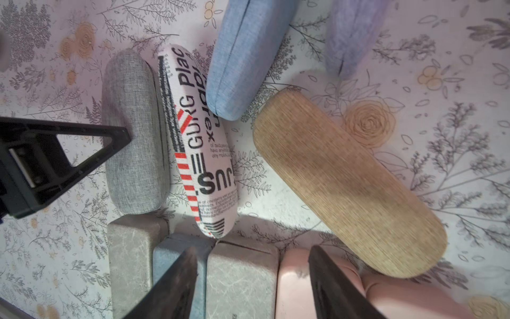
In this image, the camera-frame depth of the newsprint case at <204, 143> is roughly 15 cm.
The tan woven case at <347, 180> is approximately 6 cm in width.
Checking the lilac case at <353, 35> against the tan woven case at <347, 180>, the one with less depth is the lilac case.
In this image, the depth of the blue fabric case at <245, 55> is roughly 13 cm.
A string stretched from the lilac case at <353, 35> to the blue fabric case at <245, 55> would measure 7 cm.
